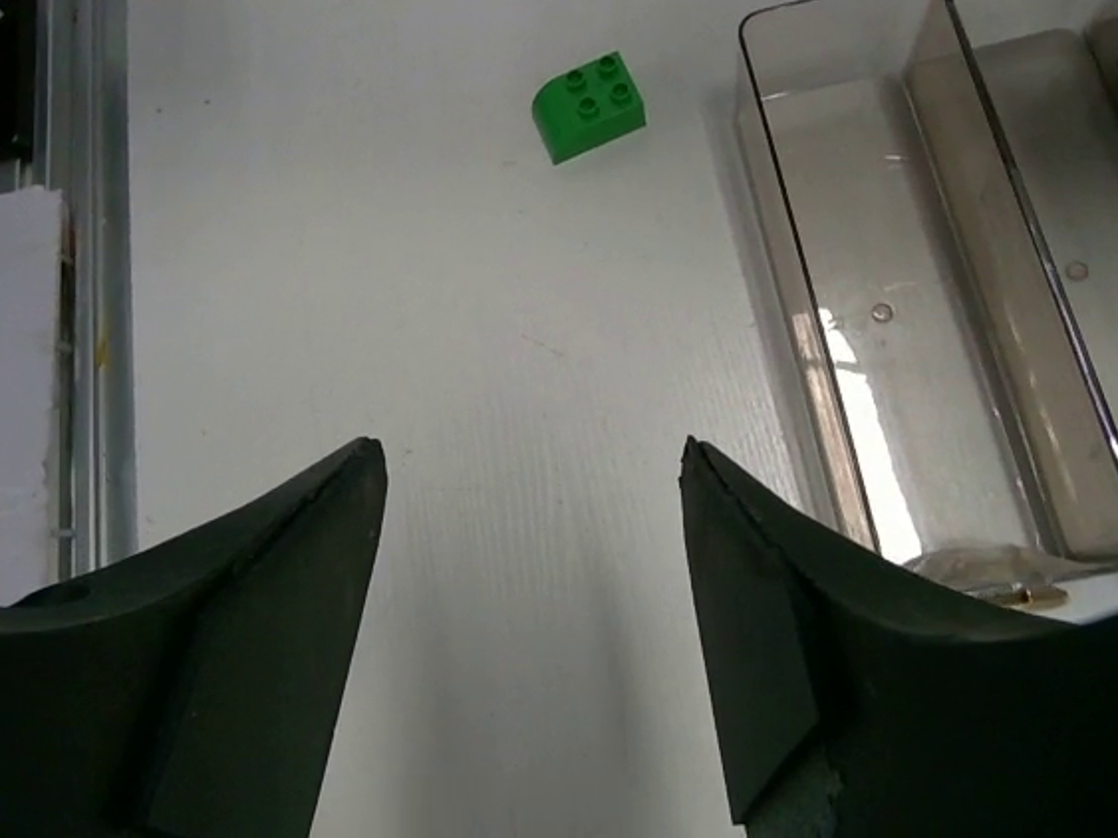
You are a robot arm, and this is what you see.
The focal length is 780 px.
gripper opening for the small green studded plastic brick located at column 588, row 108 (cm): 4.9
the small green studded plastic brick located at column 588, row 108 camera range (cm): 35.3
